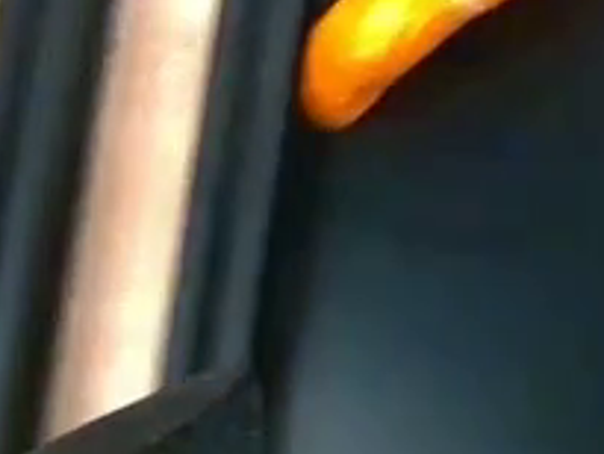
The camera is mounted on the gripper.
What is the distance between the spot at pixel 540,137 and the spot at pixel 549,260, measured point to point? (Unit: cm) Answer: approx. 2.9 cm
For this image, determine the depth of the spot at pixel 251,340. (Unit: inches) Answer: approx. 8.8 in
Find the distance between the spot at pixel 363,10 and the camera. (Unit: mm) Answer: approx. 208 mm
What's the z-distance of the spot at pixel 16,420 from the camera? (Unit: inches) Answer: approx. 9.3 in
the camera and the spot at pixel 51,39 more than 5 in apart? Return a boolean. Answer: true
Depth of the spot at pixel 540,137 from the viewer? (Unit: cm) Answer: approx. 21.8 cm
